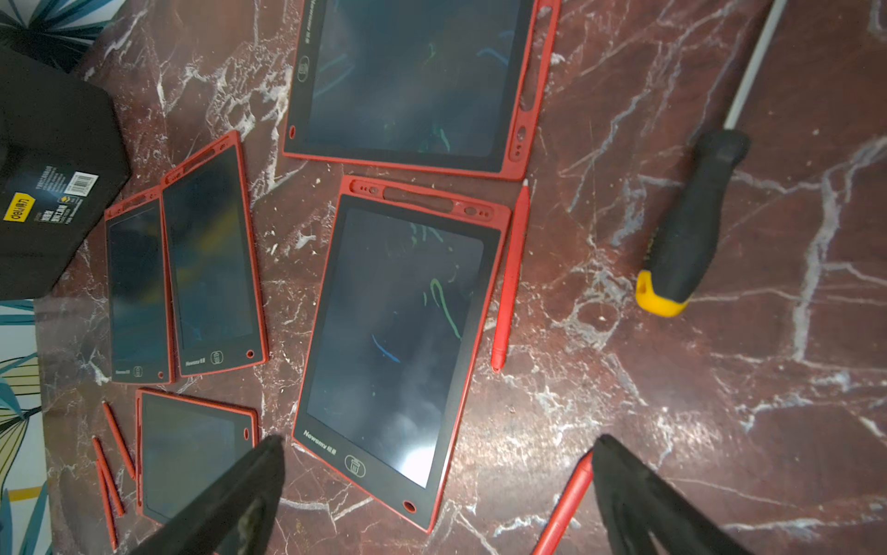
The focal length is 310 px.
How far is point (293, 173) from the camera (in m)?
0.289
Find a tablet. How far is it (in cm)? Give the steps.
Pixel: (414, 255)
Endpoints: (358, 486), (428, 189)
Size in the image = sqrt((428 - 358)**2 + (486 - 189)**2) = 305 px
Real size ~ 22.5 cm
Distance = focal length * real size / size in the image = 310 * 22.5 / 305 = 22.9 cm
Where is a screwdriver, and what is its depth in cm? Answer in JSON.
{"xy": [682, 247], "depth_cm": 14.7}
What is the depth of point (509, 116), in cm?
20.3
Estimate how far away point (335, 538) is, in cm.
26.4
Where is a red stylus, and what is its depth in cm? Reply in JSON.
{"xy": [522, 209], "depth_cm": 20.1}
